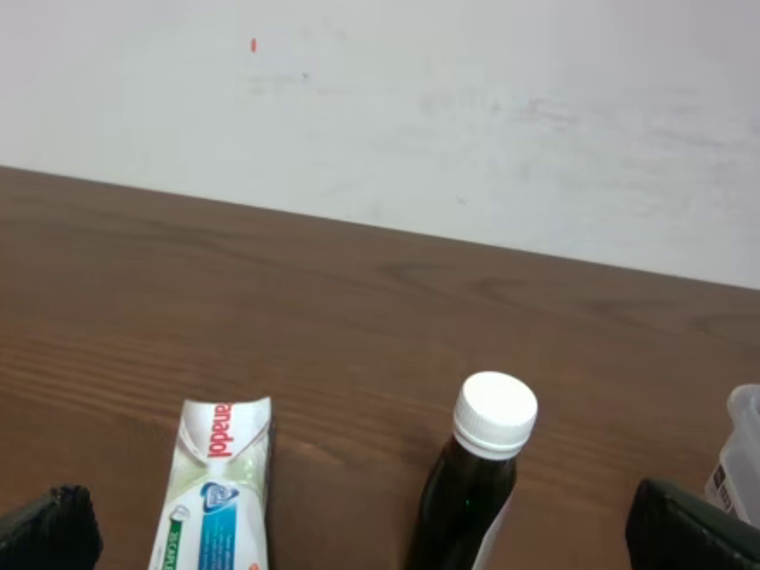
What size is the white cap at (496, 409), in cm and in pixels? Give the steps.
Real size ≈ 3.5 cm
Endpoints: (480, 457), (508, 375)
Size in the image = sqrt((508 - 480)^2 + (457 - 375)^2) = 87 px
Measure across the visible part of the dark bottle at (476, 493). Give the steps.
Real size ≈ 3.2 cm
Endpoints: (429, 478), (506, 504)
Size in the image = sqrt((506 - 429)^2 + (504 - 478)^2) = 81 px
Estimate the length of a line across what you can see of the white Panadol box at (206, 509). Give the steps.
Real size ≈ 4.6 cm
Endpoints: (162, 509), (264, 510)
Size in the image = sqrt((264 - 162)^2 + (510 - 509)^2) = 102 px
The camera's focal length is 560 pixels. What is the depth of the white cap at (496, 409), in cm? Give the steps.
Depth = focal length * real size / size in the image = 560 * 3.5 / 87 = 22.5 cm
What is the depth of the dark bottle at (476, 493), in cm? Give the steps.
Depth = focal length * real size / size in the image = 560 * 3.2 / 81 = 22.1 cm
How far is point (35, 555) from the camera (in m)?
0.078
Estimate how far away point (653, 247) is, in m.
0.593
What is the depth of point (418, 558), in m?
0.253
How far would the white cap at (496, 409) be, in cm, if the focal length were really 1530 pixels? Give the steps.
Depth = focal length * real size / size in the image = 1530 * 3.5 / 87 = 61.6 cm
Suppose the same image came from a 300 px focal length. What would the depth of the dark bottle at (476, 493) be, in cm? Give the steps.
Depth = focal length * real size / size in the image = 300 * 3.2 / 81 = 11.9 cm
